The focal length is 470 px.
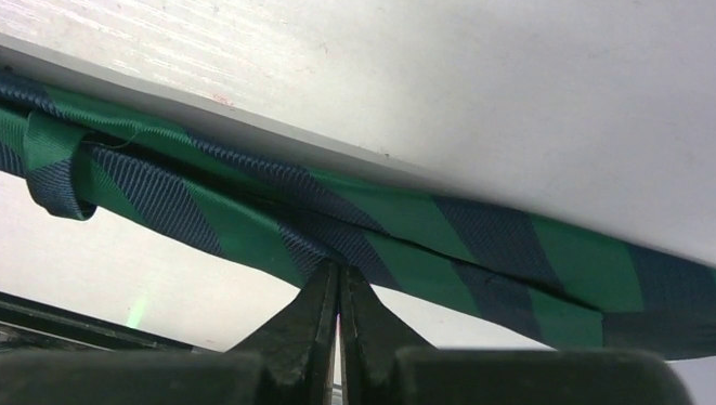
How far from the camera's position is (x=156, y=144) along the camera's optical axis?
0.125m

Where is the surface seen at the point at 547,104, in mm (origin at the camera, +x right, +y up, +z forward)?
(44, 23, 109)

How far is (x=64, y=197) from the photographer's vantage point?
131 millimetres

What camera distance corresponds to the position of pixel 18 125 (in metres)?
0.117

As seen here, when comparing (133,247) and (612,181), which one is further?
(133,247)

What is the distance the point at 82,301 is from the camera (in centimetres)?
26.9

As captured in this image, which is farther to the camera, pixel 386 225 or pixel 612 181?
pixel 386 225

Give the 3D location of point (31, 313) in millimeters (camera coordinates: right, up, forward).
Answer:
(-225, -76, 313)

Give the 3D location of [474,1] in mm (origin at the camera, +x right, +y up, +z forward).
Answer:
(23, 39, 92)

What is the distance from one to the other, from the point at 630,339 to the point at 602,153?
10.1cm

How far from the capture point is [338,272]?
132 mm

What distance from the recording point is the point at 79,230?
19.5 cm

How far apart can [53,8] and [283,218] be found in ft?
0.261

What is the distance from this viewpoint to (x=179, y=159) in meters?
0.130

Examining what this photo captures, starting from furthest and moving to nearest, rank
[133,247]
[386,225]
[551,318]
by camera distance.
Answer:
[133,247]
[551,318]
[386,225]

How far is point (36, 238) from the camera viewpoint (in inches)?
8.24

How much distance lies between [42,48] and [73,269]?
0.494 feet

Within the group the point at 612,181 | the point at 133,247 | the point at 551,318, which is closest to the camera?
the point at 612,181

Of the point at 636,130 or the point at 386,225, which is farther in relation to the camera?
the point at 386,225

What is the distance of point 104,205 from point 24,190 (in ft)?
0.195

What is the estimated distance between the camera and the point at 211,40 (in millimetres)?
108

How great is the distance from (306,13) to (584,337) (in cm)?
16.1

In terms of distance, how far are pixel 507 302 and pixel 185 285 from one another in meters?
0.148
